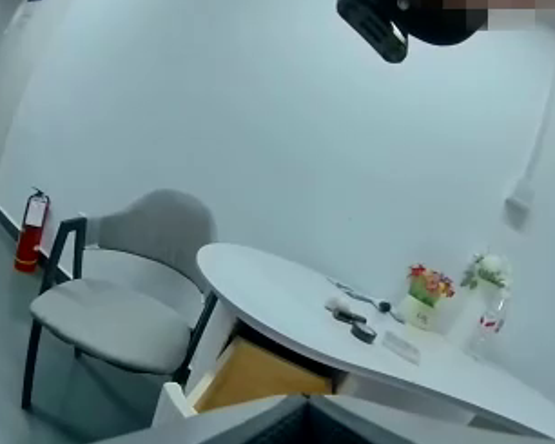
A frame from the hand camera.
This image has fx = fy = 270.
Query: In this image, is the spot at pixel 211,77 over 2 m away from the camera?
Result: no
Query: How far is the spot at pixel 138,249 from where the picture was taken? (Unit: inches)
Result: It's 38.0 in away.
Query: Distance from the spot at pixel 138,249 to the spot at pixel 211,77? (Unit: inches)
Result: approx 30.9 in
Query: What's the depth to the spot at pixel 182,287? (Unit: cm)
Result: Somewhere near 112.7 cm.
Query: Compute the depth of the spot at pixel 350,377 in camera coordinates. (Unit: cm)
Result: That's 42.1 cm.
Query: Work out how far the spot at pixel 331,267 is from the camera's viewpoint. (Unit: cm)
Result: Its depth is about 96.0 cm.
